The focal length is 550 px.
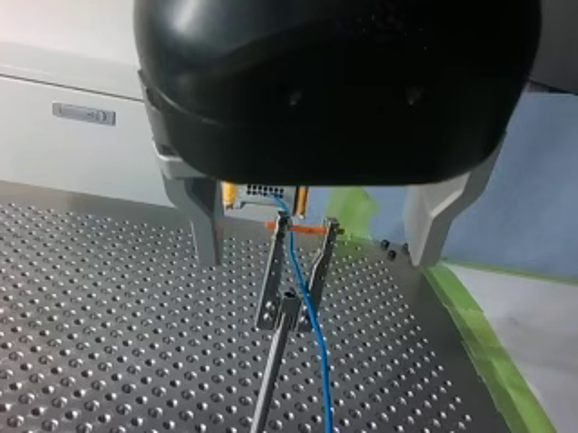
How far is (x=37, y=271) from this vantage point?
487mm

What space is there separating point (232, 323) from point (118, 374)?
119 mm

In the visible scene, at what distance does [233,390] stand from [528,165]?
81.7 centimetres

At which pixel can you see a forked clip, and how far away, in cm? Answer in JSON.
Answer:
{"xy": [271, 287], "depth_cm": 26.4}

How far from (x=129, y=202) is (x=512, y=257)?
0.60 metres

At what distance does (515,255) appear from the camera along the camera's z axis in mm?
898

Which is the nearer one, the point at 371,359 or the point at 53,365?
the point at 53,365

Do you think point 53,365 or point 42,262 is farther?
point 42,262

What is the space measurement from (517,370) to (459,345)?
0.176ft

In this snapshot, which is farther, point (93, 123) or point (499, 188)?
point (93, 123)

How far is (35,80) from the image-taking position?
3.523 feet

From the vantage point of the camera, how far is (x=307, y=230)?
0.69m

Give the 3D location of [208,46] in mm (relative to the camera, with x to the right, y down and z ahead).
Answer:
(-11, -24, 77)

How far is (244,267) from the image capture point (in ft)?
1.93

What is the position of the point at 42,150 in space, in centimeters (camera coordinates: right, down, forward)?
(-49.8, -13.3, 110.4)

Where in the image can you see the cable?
(316, 332)

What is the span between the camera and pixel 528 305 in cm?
65.0

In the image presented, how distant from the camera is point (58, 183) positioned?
1120 mm

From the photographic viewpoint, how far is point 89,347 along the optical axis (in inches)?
15.88
